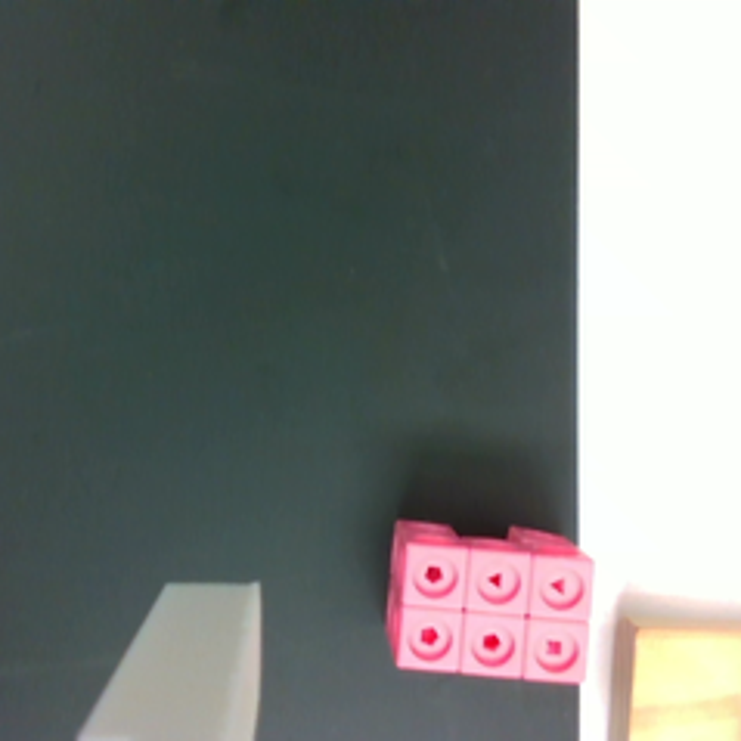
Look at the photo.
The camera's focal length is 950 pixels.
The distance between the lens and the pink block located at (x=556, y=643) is 298 millimetres.
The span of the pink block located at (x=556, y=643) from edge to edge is 17 millimetres.
